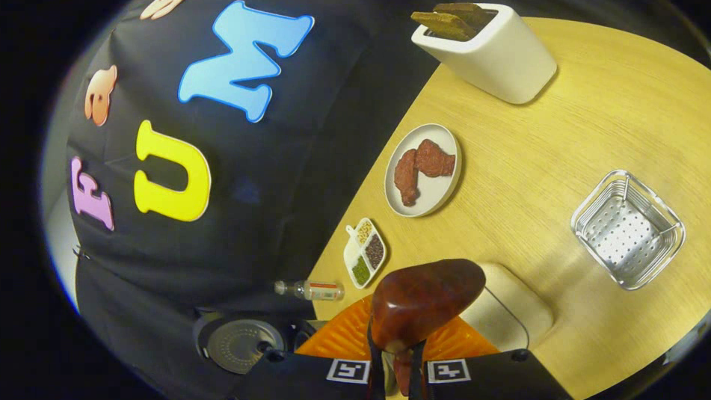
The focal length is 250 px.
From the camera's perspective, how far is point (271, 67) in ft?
1.737

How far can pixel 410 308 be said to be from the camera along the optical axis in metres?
0.069

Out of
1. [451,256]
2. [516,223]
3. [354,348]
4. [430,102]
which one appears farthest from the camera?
[430,102]

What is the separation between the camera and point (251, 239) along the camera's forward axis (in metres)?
0.775

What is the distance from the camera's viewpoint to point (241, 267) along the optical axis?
0.809 m

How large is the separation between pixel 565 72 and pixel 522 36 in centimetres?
12.5

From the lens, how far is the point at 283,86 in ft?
1.864

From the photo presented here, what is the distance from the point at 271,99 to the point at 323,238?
550 mm

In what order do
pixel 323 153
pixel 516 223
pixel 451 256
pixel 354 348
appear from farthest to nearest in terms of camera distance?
pixel 323 153 → pixel 451 256 → pixel 516 223 → pixel 354 348

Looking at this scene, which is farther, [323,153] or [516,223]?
[323,153]

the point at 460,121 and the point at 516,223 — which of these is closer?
the point at 516,223

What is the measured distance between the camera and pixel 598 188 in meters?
0.172

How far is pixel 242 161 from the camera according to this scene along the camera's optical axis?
0.646 m

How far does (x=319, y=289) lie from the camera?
604 millimetres

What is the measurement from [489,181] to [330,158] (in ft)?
1.607

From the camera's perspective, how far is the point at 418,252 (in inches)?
16.91

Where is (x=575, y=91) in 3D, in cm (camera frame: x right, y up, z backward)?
(30.9, 18.2, -20.2)

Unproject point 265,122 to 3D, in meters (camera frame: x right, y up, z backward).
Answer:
(-0.259, 0.239, -0.610)

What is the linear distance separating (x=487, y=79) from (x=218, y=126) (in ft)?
2.155

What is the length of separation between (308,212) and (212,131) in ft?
1.402

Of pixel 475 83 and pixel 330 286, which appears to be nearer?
pixel 475 83

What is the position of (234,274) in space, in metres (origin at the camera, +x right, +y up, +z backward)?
(-0.480, -0.319, -0.808)

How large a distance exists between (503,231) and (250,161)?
65.6cm
